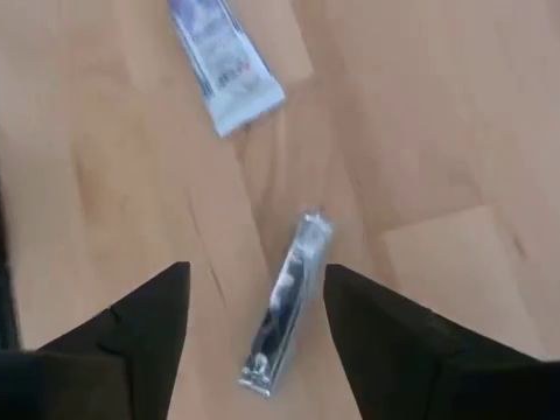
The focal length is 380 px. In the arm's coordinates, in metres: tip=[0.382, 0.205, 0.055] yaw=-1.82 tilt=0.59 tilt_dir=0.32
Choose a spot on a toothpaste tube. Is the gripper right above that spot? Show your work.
Toothpaste tube: at (244, 92)
Going straight down, the gripper lands at: (298, 272)
Gap right in the picture ≈ -0.023 m
Gap up in the picture ≈ 0.084 m
Picture right, in the arm's axes = (cos(yaw), sin(yaw)) = (cos(-1.82), sin(-1.82)) = (-0.247, -0.969)
Picture up, in the arm's axes = (-sin(yaw), cos(yaw)) = (0.969, -0.247)
Move = gap right * picture right + gap up * picture up = -0.023 * (-0.247, -0.969) + 0.084 * (0.969, -0.247) = (0.087, 0.002) m
New position = tip + move = (0.382, 0.205) + (0.087, 0.002) = (0.469, 0.207) m
Distance to move = sqrt(0.087^2 + 0.002^2) = 0.087 m
Lined up (within 0.02 m)? 0.087 >= 0.02, so no
